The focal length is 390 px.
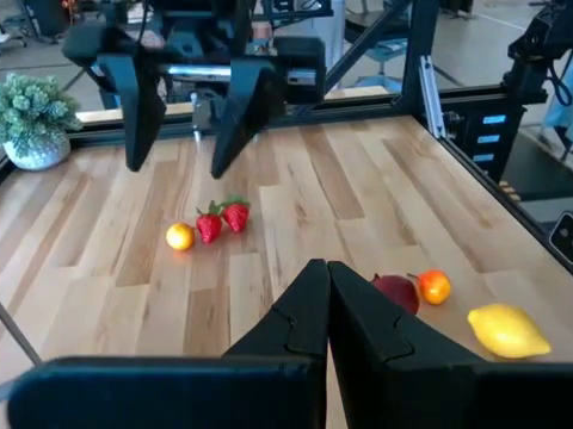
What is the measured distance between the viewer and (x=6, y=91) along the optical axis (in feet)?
1.895

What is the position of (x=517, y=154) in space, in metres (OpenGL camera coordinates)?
(1.411, 0.368, -2.331)

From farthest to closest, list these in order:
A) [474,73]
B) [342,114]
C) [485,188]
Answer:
[474,73] > [342,114] > [485,188]

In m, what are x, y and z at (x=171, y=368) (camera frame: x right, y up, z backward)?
(-0.010, -0.014, -0.035)

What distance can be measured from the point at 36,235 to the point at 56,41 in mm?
6032

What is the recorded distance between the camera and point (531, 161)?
2.253 m

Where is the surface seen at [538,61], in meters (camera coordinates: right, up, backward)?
(0.472, 0.287, -0.712)

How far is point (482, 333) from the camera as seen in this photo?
1.062ft

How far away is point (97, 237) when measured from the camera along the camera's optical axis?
0.498 meters

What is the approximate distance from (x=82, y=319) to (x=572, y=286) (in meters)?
0.500

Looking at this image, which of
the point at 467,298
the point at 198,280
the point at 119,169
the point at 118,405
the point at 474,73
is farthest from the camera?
the point at 474,73

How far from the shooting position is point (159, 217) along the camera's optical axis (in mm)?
526

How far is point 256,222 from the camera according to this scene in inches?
19.97

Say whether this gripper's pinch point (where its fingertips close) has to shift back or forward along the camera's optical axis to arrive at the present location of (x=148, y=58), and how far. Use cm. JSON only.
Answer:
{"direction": "forward", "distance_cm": 17.4}

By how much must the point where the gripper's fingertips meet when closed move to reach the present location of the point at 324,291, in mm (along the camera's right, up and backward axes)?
(-3, 3, 25)

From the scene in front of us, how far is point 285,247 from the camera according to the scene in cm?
46.4

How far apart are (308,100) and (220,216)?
23.2 centimetres

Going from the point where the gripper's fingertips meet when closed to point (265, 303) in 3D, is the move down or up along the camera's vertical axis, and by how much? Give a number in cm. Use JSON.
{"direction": "down", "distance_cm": 7.1}

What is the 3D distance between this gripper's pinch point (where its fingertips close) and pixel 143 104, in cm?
22.6

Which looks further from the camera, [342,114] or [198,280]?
[342,114]

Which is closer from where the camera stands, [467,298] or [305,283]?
[305,283]

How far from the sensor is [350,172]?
1.961 feet

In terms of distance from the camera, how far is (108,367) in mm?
34

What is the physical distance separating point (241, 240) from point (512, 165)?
2.264 m

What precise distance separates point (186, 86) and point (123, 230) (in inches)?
10.99

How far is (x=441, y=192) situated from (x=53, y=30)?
20.290 feet

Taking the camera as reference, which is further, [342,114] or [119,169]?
[342,114]
